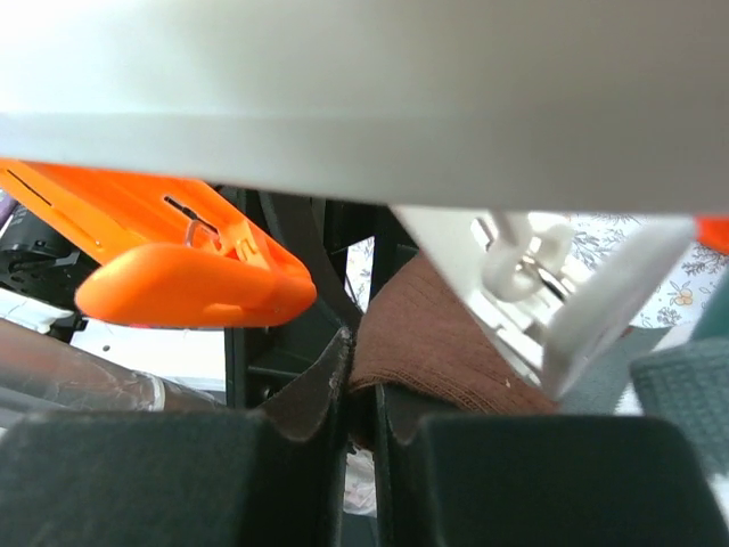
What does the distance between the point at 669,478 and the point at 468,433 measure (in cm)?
1.4

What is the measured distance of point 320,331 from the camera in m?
0.16

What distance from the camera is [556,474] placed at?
0.102 feet

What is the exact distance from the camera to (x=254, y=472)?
38 mm

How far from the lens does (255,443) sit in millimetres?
40

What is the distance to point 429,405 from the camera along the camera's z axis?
85 millimetres

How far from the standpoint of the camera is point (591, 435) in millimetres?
33

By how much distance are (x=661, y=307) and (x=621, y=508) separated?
1.521 ft

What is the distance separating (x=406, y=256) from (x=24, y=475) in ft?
0.65

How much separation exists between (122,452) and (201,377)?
411 mm

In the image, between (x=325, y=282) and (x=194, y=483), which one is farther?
(x=325, y=282)

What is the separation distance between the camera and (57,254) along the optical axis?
0.23 m

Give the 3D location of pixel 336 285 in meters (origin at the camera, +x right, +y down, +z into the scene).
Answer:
(-0.010, 0.002, 0.159)

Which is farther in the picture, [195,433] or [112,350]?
[112,350]

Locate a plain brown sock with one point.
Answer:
[437, 342]

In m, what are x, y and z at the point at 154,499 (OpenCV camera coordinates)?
(-0.014, 0.015, 0.030)

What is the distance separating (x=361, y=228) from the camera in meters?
0.23

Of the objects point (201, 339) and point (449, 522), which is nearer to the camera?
point (449, 522)
